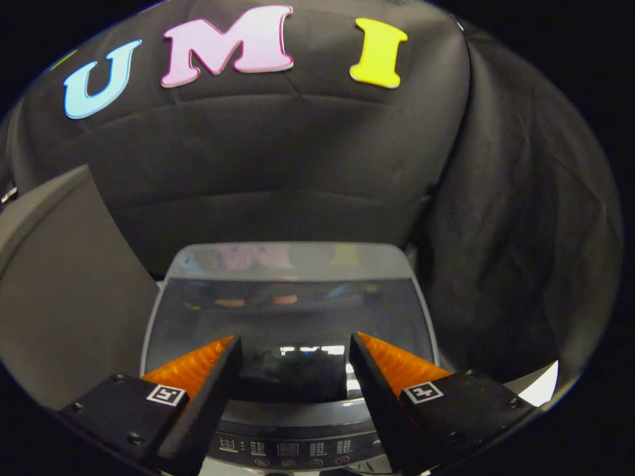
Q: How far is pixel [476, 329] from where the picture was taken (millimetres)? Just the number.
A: 585
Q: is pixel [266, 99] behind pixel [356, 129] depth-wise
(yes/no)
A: No.
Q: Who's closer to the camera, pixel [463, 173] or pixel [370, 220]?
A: pixel [463, 173]
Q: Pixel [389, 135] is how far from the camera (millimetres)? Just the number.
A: 629
